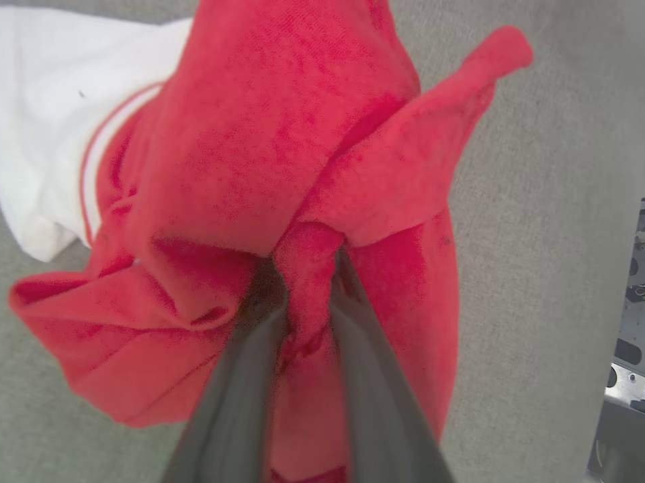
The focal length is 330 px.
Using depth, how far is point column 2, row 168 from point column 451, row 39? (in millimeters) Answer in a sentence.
Taking depth into account, point column 2, row 168 and point column 451, row 39 are 221 mm apart.

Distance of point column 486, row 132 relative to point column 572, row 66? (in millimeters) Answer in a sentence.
In the real scene, point column 572, row 66 and point column 486, row 132 are separated by 91 mm, point to point.

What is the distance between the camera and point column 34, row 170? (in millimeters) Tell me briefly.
The camera depth at point column 34, row 170 is 129 mm.

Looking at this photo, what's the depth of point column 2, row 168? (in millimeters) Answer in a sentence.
In this image, the depth of point column 2, row 168 is roughly 127 mm.

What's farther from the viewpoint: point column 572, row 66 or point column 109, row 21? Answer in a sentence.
Of point column 572, row 66 and point column 109, row 21, the one farther from the camera is point column 572, row 66.

